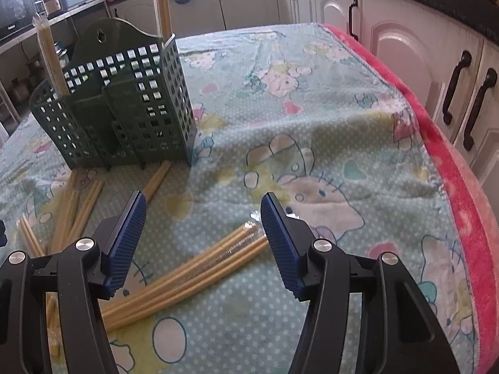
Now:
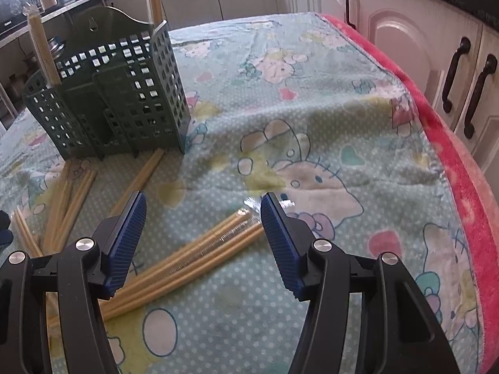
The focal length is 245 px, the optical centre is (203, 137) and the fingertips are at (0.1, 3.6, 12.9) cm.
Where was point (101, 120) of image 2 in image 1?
[109, 131]
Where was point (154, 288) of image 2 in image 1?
[163, 298]
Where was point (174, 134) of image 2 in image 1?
[182, 147]
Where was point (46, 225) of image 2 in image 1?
[53, 234]
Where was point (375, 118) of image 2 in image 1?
[377, 132]
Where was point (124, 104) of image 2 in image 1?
[132, 117]
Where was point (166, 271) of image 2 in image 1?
[175, 282]
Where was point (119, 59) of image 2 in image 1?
[128, 72]
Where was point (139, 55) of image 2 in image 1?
[147, 67]
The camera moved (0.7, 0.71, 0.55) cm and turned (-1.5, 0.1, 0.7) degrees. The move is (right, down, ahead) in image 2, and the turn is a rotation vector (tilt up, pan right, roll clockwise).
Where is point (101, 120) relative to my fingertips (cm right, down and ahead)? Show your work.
In image 1: (109, 131)
Lens distortion: small
With the camera's turn undone = (109, 131) rotated by (1.5, -0.1, -0.7) degrees = (108, 126)
Shift in x = 108 − 101 = 7 px, too small to triangulate
Estimated depth ≈ 24.9 cm
Right of the camera ≈ -11.1 cm
Down from the camera ≈ -1.8 cm
Offset = (right, down, depth) − fingertips = (-11.1, -1.8, 24.9) − (0.1, 3.6, 12.9) = (-11.2, -5.4, 12.0) cm
Between the fingers? no
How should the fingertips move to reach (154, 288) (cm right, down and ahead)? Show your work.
In image 1: (163, 298)
Lens distortion: too large to triangulate
Estimated depth ≈ 14.7 cm
Right of the camera ≈ -3.5 cm
Down from the camera ≈ 10.7 cm
Offset = (right, down, depth) − fingertips = (-3.5, 10.7, 14.7) − (0.1, 3.6, 12.9) = (-3.6, 7.1, 1.8) cm
Between the fingers? no
